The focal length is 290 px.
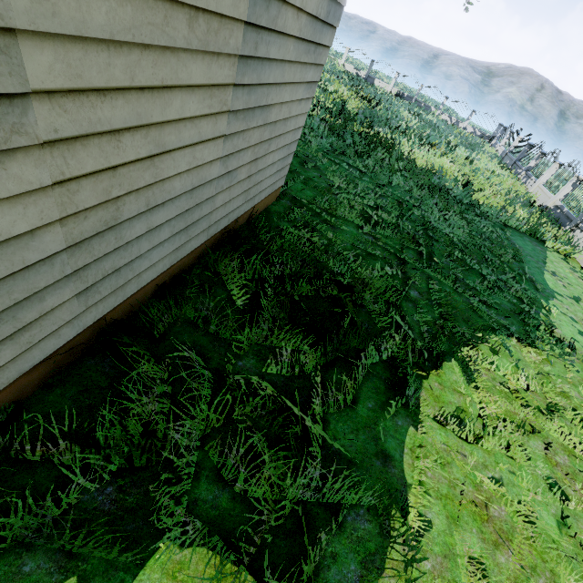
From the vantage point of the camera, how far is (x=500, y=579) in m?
2.87

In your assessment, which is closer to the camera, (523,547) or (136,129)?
(136,129)

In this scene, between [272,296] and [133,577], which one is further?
[272,296]

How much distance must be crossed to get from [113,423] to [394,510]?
114 inches

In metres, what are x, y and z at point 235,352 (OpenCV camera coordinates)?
(-0.69, 0.75, 3.61)

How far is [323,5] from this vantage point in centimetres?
388

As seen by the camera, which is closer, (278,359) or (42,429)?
(42,429)

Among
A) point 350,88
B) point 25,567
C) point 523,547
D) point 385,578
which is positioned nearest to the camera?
point 25,567

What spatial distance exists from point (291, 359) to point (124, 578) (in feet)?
7.88

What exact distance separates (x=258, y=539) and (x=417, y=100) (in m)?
40.7

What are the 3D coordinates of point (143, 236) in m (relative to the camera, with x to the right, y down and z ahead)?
(-1.47, -0.55, 2.89)

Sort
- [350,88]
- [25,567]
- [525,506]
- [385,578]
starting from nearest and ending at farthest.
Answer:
[25,567]
[385,578]
[525,506]
[350,88]

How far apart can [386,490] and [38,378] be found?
3.55 meters

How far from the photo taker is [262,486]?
104 inches

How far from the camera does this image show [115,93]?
6.13 ft

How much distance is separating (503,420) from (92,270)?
18.5 ft

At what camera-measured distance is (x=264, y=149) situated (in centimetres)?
454

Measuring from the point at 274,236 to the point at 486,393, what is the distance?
13.7 ft

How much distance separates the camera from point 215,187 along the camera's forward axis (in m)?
3.71

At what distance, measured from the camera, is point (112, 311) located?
3082mm

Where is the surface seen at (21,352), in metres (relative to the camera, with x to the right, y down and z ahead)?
(-2.06, 0.46, 2.22)

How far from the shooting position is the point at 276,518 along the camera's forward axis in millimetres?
2588

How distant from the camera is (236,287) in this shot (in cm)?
437
